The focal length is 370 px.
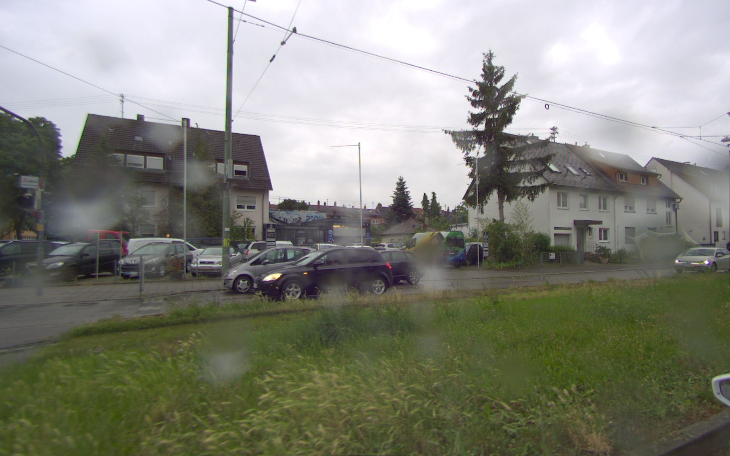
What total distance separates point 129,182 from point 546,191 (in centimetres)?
3438

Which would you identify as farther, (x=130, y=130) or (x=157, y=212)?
(x=130, y=130)

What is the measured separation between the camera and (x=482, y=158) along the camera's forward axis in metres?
26.9

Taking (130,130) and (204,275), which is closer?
(204,275)

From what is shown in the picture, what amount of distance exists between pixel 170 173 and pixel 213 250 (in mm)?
16381

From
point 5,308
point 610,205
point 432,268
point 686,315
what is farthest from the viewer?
point 610,205

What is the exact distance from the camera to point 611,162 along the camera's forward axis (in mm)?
38138

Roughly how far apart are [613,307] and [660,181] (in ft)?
177

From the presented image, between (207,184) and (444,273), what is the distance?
23.1 m

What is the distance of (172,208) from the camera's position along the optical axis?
103ft

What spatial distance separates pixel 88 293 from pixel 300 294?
23.9ft

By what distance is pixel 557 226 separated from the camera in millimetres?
32035

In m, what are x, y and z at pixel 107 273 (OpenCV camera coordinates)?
(-12.04, 1.88, 17.28)

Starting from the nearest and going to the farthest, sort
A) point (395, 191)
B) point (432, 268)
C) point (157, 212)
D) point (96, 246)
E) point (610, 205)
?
point (96, 246), point (432, 268), point (157, 212), point (610, 205), point (395, 191)

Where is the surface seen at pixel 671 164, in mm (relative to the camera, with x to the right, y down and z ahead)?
(40339, -8490, 49673)

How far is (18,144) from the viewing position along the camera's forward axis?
26356mm

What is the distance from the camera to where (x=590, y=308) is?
6.72 metres

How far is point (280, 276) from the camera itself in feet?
34.1

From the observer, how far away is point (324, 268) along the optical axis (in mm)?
10710

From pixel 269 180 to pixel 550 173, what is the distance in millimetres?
26408

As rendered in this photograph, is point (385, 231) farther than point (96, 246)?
Yes

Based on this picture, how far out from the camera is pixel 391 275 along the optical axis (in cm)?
1164

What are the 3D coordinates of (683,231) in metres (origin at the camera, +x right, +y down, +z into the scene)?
(39.05, 0.15, 46.30)
